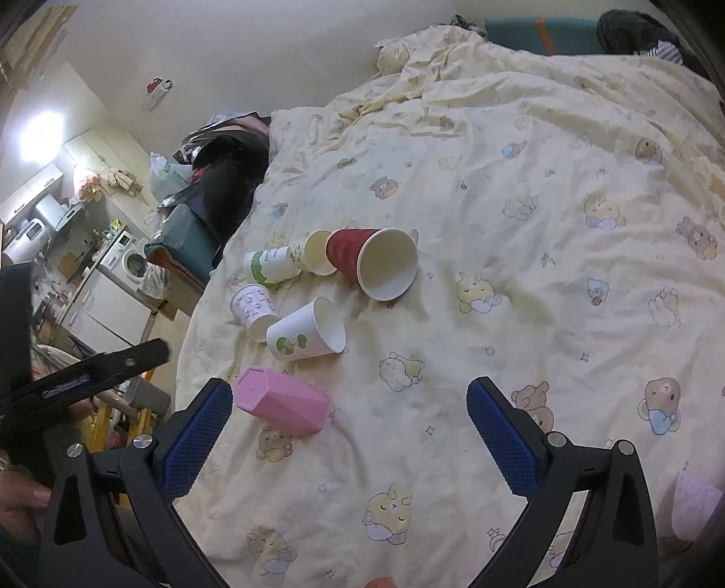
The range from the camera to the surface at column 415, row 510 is 19.1 cm.
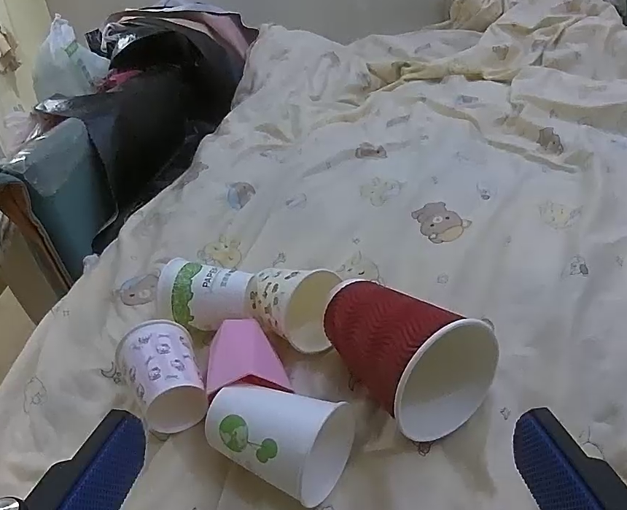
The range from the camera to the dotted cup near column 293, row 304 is 34.7 cm.
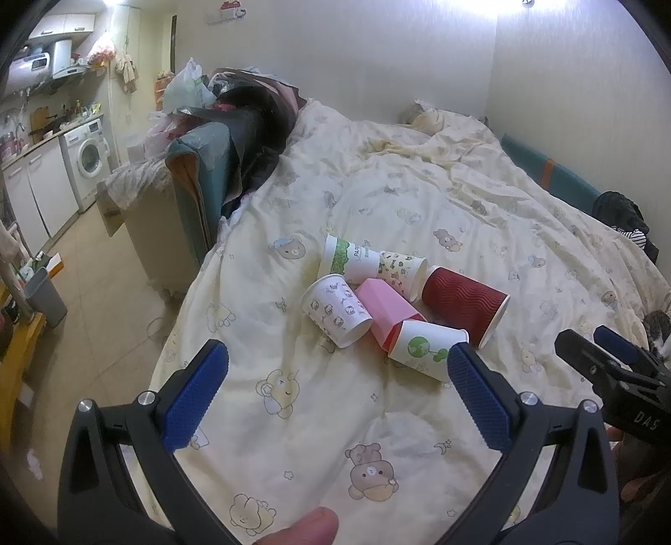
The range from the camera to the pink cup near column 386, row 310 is 30.3 cm.
